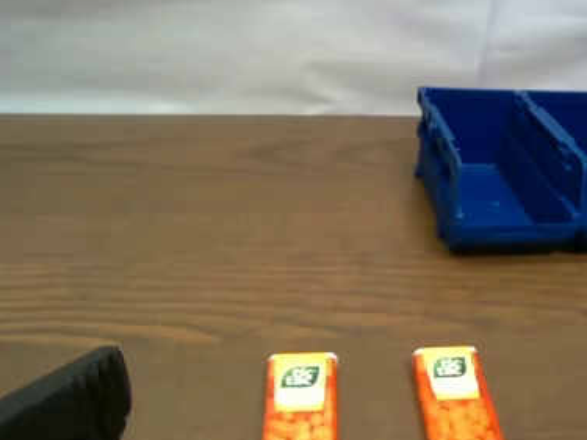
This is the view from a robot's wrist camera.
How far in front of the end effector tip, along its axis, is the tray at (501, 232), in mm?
260 mm.

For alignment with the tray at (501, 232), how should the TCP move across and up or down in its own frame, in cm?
Right: 8.6 cm, down: 11.8 cm.

